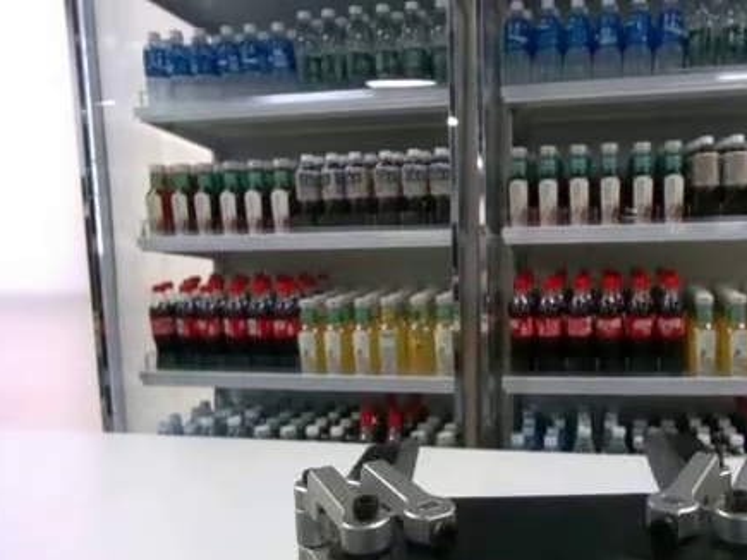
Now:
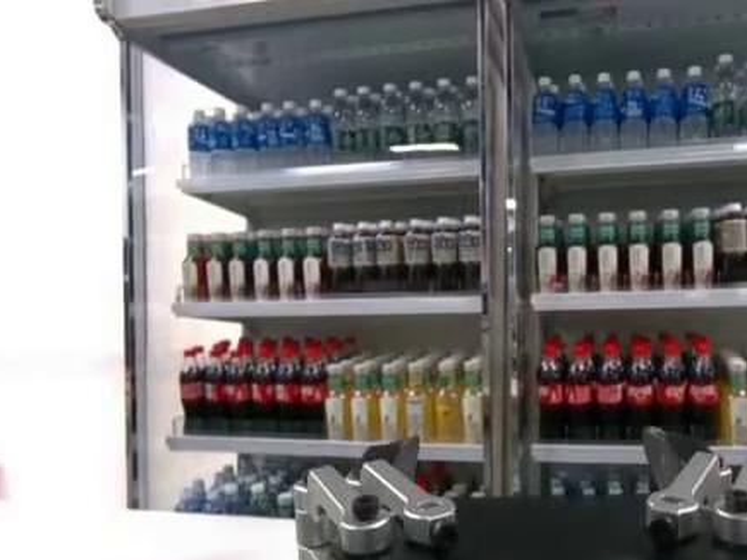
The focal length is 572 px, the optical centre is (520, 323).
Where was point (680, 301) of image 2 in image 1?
[650, 235]
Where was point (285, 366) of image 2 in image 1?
[257, 301]
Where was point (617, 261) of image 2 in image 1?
[588, 195]
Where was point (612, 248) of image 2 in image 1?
[583, 181]
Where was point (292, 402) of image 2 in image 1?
[265, 337]
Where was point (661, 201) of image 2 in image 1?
[634, 134]
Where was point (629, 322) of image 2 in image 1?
[600, 255]
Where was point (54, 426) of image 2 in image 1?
[26, 365]
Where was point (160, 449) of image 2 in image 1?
[134, 384]
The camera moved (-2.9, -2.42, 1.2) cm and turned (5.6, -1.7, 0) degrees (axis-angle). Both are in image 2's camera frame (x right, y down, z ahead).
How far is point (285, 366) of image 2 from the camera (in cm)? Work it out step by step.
In image 1: (257, 301)
Lens distortion: small
With the camera's turn undone = (257, 301) rotated by (-5.6, 1.7, 0) degrees = (277, 357)
Shift in y = 357 - 366 = -9 px, too small to triangulate
Estimated depth ≈ 146.7 cm
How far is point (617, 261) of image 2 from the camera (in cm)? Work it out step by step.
In image 1: (588, 195)
Lens distortion: small
With the camera's turn undone = (588, 195) rotated by (-5.6, 1.7, 0) degrees = (604, 252)
Shift in x = 604 - 617 = -13 px
Pixels from centre = 604 - 520 = 84 px
Depth = (focal length × move right - pixels from centre × move ahead) / shift = (572 × (-2.9) - 84 × 1.2) / (-13) = (-1658.8 - 100.8) / (-13) = -1759.6 / (-13) = 135.4 cm
